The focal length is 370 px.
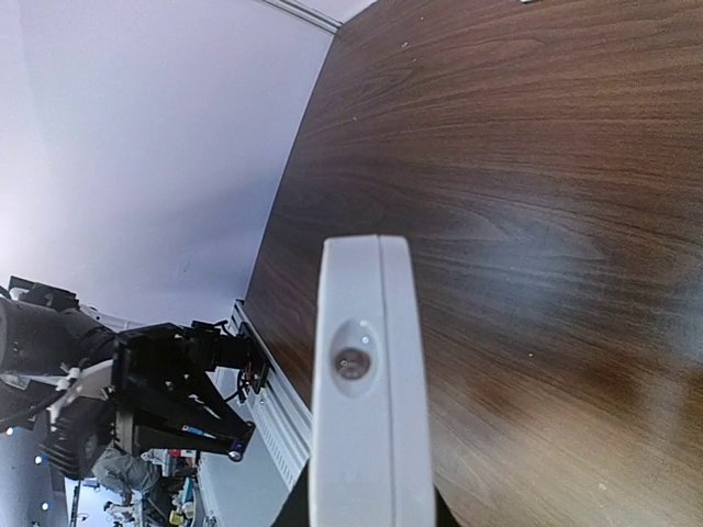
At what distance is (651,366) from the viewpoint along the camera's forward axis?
0.158m

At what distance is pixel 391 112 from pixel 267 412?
0.494m

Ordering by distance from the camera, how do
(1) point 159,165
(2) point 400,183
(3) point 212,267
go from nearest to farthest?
(2) point 400,183 → (1) point 159,165 → (3) point 212,267

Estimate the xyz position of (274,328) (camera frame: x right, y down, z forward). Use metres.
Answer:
(-0.142, 0.116, 0.624)

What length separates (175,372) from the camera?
24.3cm

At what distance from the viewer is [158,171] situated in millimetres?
716

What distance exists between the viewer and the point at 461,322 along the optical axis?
0.291 meters

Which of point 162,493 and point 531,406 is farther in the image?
point 162,493

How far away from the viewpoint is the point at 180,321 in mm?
802

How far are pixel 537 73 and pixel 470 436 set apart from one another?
0.305 meters

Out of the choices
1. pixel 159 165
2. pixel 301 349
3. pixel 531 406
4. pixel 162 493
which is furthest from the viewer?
pixel 162 493

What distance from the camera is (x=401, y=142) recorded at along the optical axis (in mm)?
425

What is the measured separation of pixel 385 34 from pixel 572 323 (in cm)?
54.4

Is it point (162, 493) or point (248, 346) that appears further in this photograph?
point (162, 493)

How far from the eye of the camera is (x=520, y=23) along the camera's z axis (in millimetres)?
295

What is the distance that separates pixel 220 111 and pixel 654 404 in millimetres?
873

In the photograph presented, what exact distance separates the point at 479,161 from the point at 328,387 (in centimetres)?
29.5

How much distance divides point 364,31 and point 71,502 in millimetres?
4448

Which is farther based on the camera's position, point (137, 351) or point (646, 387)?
point (137, 351)

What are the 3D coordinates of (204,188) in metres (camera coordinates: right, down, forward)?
(-0.338, -0.162, 0.772)

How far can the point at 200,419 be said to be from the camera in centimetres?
21.0

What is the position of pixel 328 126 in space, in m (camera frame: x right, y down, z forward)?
(-0.050, -0.240, 0.637)

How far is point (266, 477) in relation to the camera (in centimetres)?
51.8
